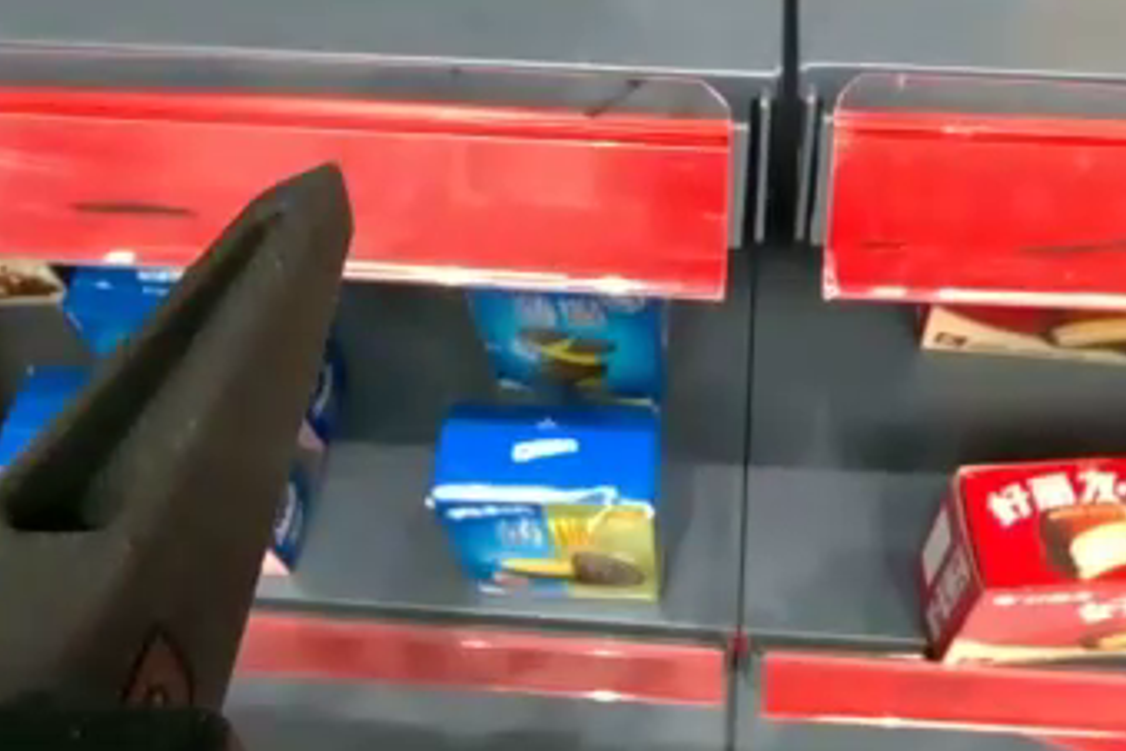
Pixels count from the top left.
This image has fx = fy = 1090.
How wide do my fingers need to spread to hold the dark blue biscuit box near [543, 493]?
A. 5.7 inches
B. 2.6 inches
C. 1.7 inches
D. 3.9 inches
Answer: D
